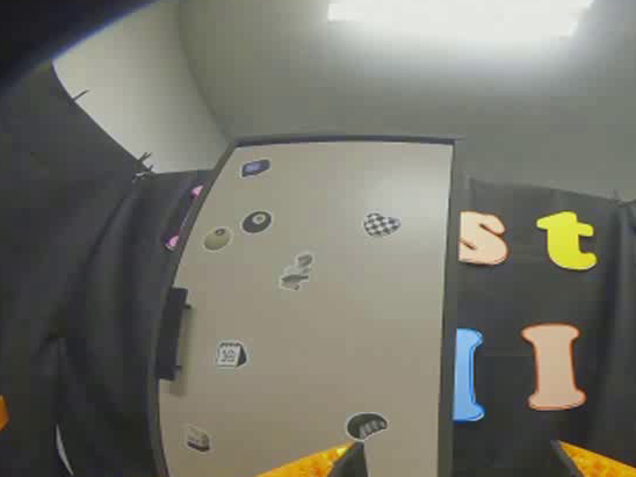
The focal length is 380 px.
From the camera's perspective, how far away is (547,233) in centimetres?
105.8

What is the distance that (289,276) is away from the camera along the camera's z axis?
1.530 ft

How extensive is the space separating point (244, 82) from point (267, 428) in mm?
2386

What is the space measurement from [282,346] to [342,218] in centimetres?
20.0

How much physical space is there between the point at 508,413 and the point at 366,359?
760 millimetres

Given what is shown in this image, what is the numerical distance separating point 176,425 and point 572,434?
40.52 inches

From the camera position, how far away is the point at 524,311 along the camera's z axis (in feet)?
3.13

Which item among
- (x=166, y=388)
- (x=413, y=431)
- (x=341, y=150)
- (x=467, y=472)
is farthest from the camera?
(x=467, y=472)

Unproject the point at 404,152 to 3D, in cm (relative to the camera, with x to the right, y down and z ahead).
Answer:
(12.2, -15.2, 55.0)

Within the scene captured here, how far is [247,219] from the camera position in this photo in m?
0.54

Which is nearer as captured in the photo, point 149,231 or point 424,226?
point 424,226

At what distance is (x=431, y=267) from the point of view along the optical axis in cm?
42.4

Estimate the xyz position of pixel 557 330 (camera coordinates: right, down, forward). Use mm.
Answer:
(688, 288, 879)

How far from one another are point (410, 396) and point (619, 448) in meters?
0.79

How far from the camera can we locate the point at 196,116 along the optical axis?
2464 mm

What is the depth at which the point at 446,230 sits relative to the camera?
0.45 meters

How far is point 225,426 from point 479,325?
2.719 feet

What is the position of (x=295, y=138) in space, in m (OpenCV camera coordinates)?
(-0.050, -0.191, 0.620)

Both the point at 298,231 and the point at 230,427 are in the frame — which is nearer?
the point at 230,427

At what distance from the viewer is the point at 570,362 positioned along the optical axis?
0.82m

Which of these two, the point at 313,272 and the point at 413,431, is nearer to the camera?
the point at 413,431

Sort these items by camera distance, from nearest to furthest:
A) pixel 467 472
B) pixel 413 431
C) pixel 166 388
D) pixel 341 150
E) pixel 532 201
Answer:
pixel 413 431
pixel 166 388
pixel 341 150
pixel 467 472
pixel 532 201

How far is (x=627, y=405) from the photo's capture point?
596mm
